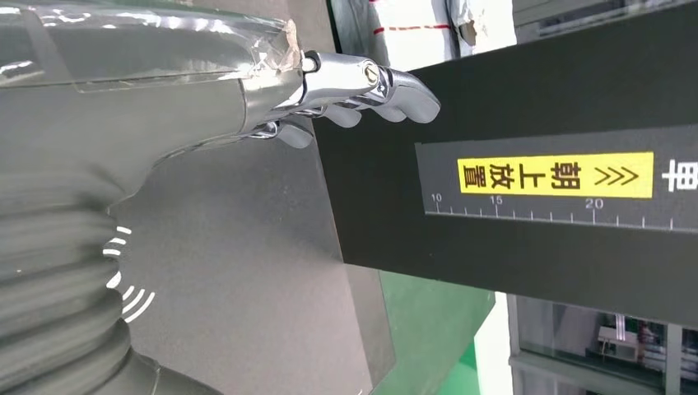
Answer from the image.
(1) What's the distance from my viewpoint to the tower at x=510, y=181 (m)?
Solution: 0.201 m.
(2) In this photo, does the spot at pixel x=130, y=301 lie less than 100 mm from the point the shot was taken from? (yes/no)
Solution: No
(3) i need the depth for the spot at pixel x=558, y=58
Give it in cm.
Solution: Looks like 16.8 cm.
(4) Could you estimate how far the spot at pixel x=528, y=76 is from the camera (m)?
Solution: I'd say 0.179 m.
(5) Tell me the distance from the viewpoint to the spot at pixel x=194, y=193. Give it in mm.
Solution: About 210 mm from the camera.
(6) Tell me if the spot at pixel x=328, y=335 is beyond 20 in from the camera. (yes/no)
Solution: No
